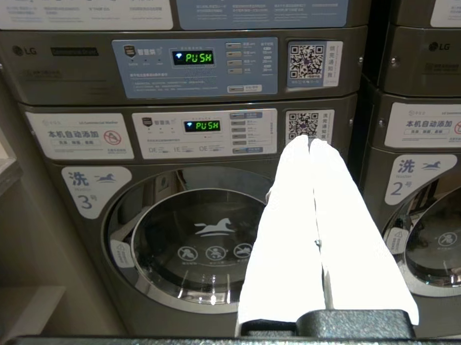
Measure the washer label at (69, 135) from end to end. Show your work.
Real size ≈ 19.0 cm
Opposite edges: (36, 135), (128, 137)
Size in pixels = √((128 - 36)² + (137 - 135)²) = 92 px
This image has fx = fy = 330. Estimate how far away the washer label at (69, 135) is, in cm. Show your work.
Depth = focal length × real size / size in pixels = 330 × 19.0 / 92 = 68.2 cm
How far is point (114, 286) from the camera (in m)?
0.954
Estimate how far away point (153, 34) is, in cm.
54.1
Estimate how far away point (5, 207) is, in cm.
75.6
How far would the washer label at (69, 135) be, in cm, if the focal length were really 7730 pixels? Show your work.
Depth = focal length × real size / size in pixels = 7730 × 19.0 / 92 = 1596.4 cm
